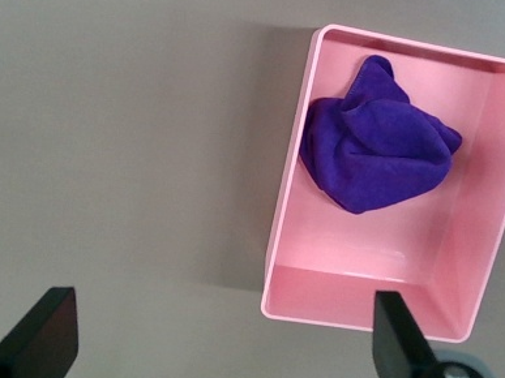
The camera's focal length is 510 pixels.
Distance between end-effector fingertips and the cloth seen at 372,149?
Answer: approximately 428 millimetres
